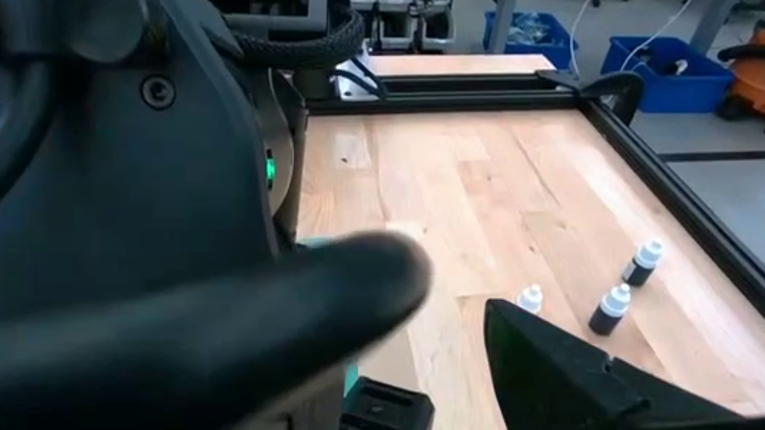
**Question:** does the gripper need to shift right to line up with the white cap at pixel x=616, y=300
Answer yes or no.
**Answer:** yes

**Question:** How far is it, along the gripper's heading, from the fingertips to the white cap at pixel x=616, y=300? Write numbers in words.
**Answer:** twenty-one centimetres

